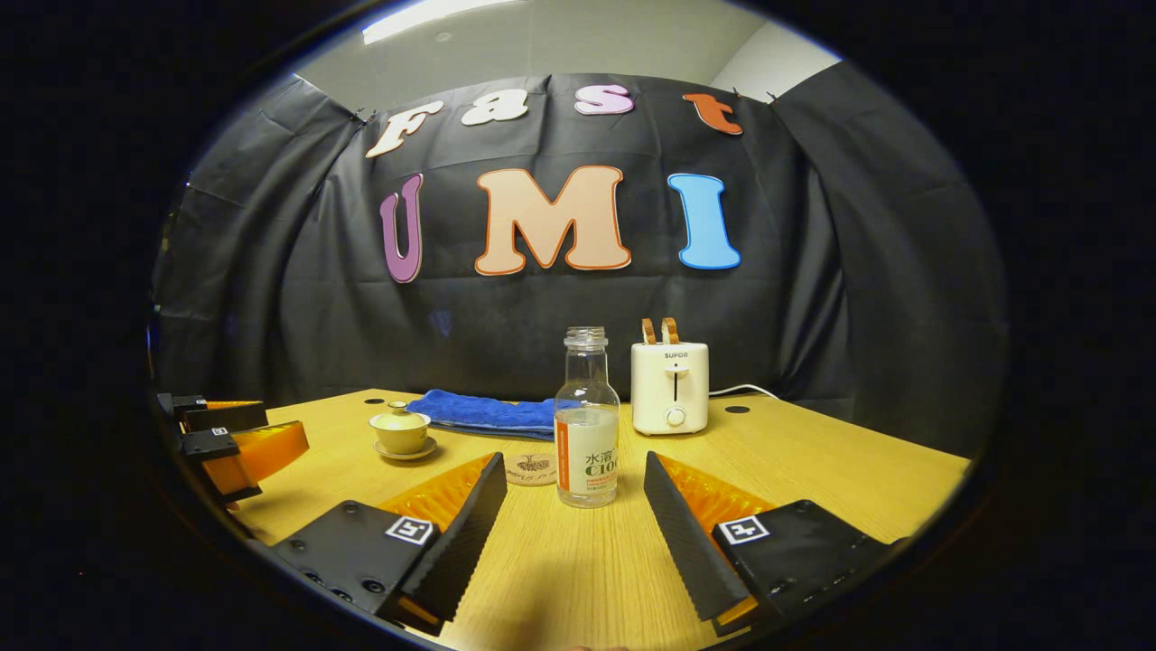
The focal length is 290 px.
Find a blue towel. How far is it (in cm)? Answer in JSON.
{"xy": [459, 412], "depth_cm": 46.6}
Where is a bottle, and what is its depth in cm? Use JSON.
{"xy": [583, 400], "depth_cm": 25.2}
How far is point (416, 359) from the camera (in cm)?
72.5
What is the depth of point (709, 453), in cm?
36.5
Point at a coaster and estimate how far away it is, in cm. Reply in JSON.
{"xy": [531, 471], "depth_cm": 33.5}
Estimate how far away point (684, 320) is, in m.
0.669
